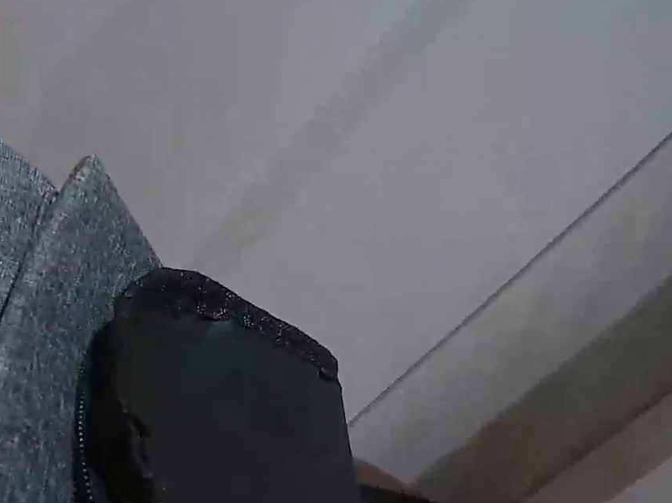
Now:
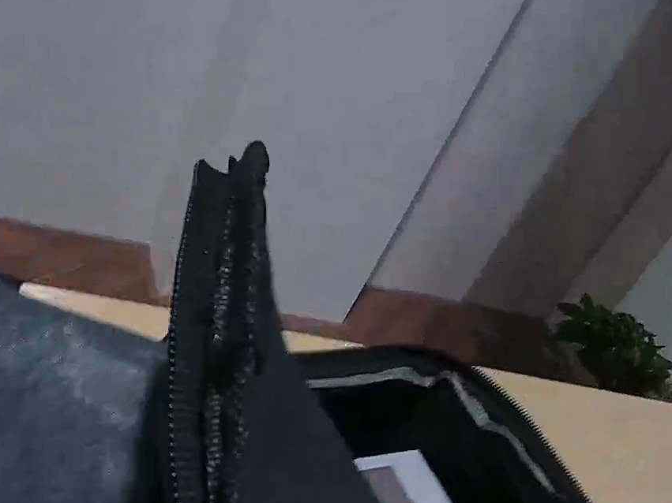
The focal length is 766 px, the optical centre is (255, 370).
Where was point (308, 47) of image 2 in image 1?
[355, 206]
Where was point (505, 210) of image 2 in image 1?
[477, 416]
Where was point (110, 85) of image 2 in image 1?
[161, 173]
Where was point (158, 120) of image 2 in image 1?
[193, 220]
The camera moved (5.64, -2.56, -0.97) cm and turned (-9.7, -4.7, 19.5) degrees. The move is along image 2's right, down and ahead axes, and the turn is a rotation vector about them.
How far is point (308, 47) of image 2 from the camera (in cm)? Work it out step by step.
Match in image 1: (355, 206)
Lens distortion: small
Corrected for the turn = (355, 206) rotated by (9.7, 4.7, -19.5) degrees = (338, 26)
Parallax in x = 338 - 308 = 30 px
Pixels from centre = 338 - 255 = 83 px
Depth = (focal length × move right - pixels from centre × move ahead) / parallax = (766 × 5.64 - 83 × (-0.97)) / 30 = (4320.24 - (-80.51)) / 30 = 4400.75 / 30 = 146.7 cm
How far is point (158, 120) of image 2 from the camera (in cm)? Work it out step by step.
Match in image 1: (193, 220)
Lens distortion: small
Corrected for the turn = (193, 220) rotated by (9.7, 4.7, -19.5) degrees = (183, 104)
Parallax in x = 183 - 158 = 25 px
Pixels from centre = 183 - 255 = -72 px
Depth = (focal length × move right - pixels from centre × move ahead) / parallax = (766 × 5.64 - (-72) × (-0.97)) / 25 = (4320.24 - 69.84) / 25 = 4250.4 / 25 = 170.0 cm
